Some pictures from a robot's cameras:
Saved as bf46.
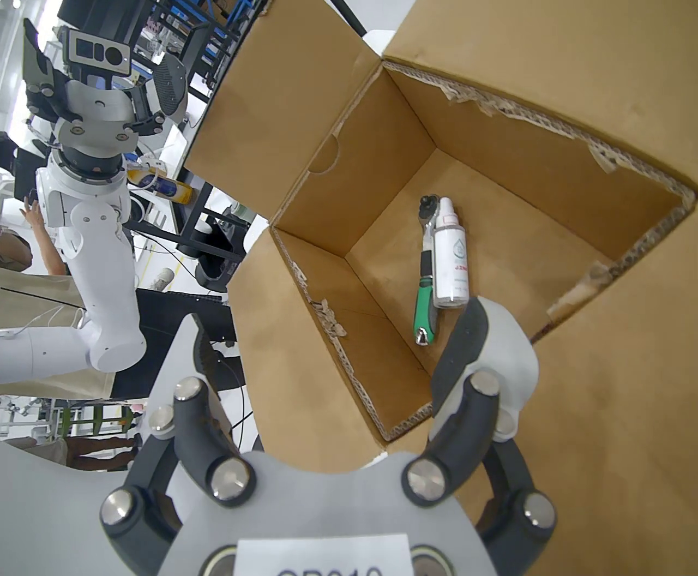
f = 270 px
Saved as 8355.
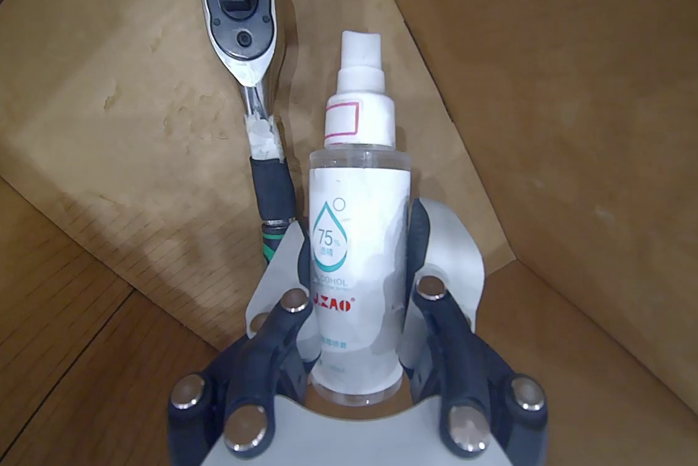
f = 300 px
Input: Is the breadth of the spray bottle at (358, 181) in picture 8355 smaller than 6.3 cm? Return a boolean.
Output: True
